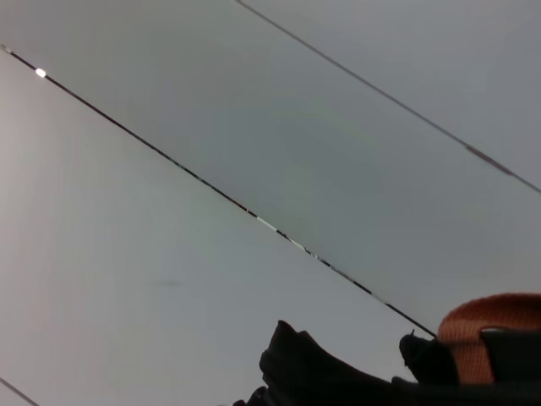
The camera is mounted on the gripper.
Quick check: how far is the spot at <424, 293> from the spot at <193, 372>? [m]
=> 0.347
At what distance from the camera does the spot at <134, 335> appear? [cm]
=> 73.7
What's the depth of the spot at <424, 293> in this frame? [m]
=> 0.732
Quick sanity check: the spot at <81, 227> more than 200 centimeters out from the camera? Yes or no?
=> No
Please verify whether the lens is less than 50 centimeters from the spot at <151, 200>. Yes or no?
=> No
